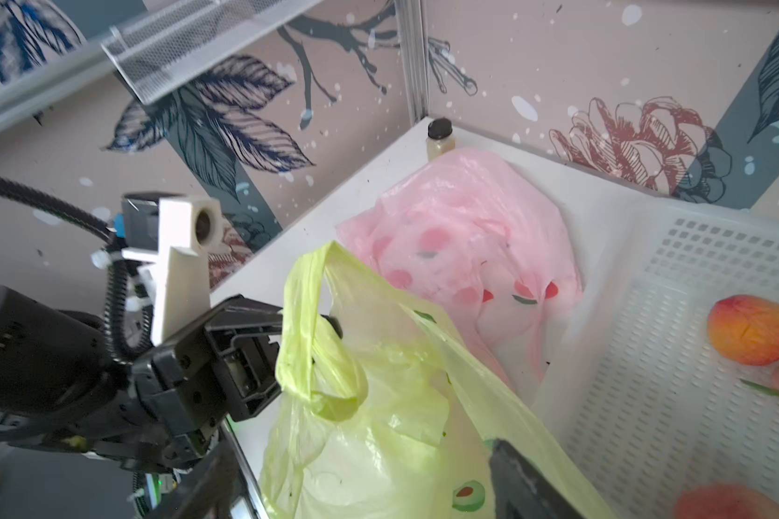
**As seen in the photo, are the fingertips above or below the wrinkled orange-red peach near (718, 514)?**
In the photo, the fingertips are above the wrinkled orange-red peach near (718, 514).

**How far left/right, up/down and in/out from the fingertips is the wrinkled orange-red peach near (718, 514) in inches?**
My fingers reach the wrinkled orange-red peach near (718, 514) once I move 11.6 inches to the right, 7.6 inches down and 3.5 inches forward.

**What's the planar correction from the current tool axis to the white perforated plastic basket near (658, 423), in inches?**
The in-plane displacement from the gripper axis to the white perforated plastic basket near (658, 423) amounts to 12.8 inches to the right and 7.8 inches down.

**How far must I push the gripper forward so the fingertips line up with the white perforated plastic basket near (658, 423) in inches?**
To be level with the white perforated plastic basket near (658, 423), the gripper must still advance 7.1 inches.

